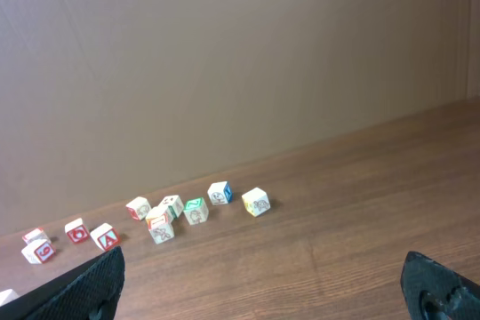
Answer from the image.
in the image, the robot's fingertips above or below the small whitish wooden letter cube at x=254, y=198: below
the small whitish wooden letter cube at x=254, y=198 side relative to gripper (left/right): left
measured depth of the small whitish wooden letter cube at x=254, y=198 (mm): 451
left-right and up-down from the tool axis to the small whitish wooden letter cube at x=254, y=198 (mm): left by 15, then down by 172
